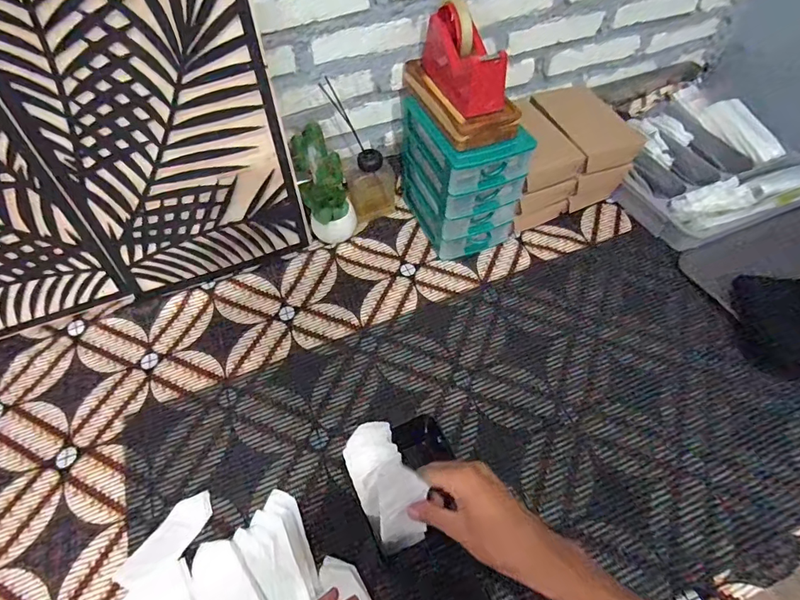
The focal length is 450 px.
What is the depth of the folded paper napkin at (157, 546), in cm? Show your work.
Endpoints: (210, 494), (125, 589)
Actual size ≈ 14.4 cm
Apparent size = sqrt((210 - 125)^2 + (589 - 494)^2) = 127 px
Depth = focal length * actual size / apparent size = 450 * 14.4 / 127 = 51.0 cm
